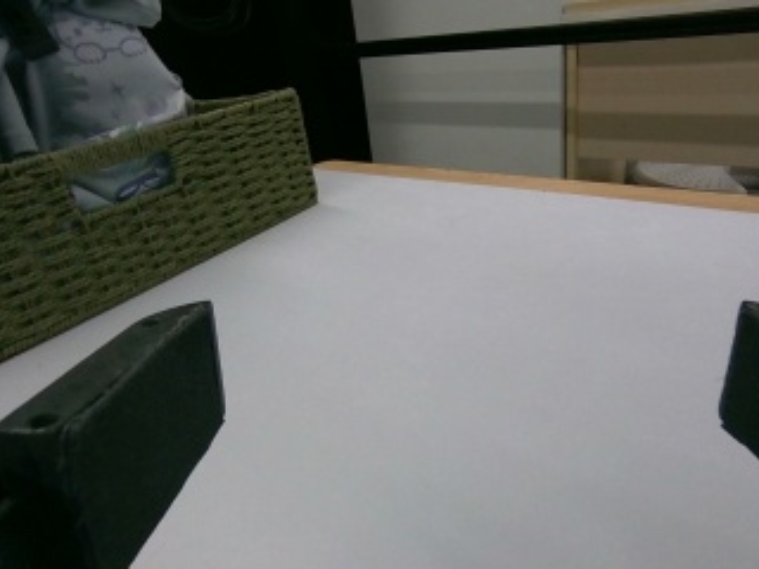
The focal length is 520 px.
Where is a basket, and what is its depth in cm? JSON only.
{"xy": [32, 264], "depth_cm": 35.3}
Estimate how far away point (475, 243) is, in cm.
42.2
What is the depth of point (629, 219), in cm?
42.3
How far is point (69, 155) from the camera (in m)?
0.358
